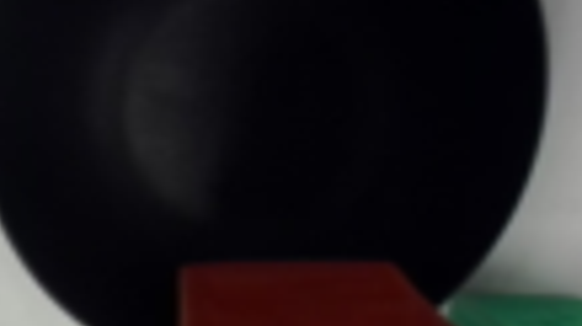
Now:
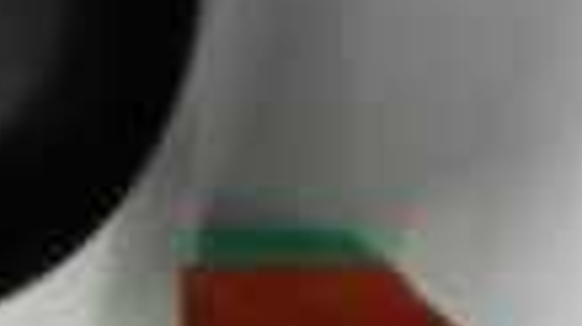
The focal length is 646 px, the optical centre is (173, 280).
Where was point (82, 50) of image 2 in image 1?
[375, 155]
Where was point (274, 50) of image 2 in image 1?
hidden
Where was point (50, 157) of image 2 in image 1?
[355, 239]
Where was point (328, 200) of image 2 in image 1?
[562, 268]
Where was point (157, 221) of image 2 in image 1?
hidden
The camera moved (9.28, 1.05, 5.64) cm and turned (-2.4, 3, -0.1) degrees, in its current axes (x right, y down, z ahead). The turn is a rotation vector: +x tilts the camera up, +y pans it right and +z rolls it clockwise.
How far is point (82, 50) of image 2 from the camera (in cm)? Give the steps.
Same point in image 1: (375, 155)
Lens distortion: small
Corrected for the turn = (375, 155) rotated by (2.4, -3, 0.1) degrees = (340, 129)
Parallax in x = 340 − 82 = 258 px
Pixels from centre = 340 − 173 = 167 px
Depth = (focal length × move right − pixels from centre × move ahead) / parallax = (646 × 9.28 − 167 × 5.64) / 258 = (5994.88 − 941.88) / 258 = 5053 / 258 = 19.6 cm
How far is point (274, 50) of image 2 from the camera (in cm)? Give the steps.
Same point in image 1: hidden, so can't triangulate
Estimated depth ≈ 20.1 cm
